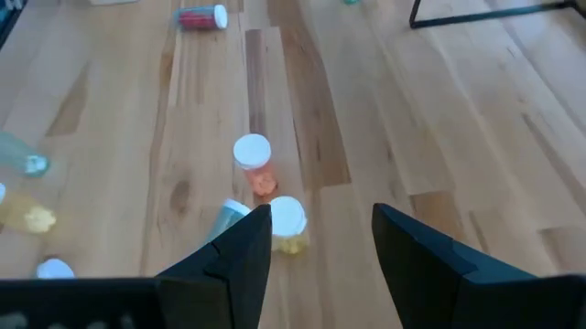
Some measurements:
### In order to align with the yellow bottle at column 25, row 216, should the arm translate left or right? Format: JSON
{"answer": "left"}

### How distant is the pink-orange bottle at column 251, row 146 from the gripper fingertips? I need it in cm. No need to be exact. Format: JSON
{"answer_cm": 11}

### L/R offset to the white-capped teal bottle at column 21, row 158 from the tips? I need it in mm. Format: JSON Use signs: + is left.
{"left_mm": 283}

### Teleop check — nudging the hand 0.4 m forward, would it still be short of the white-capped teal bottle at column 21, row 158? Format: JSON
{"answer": false}

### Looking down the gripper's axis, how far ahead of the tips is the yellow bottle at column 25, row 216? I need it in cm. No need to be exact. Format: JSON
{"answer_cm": 13}

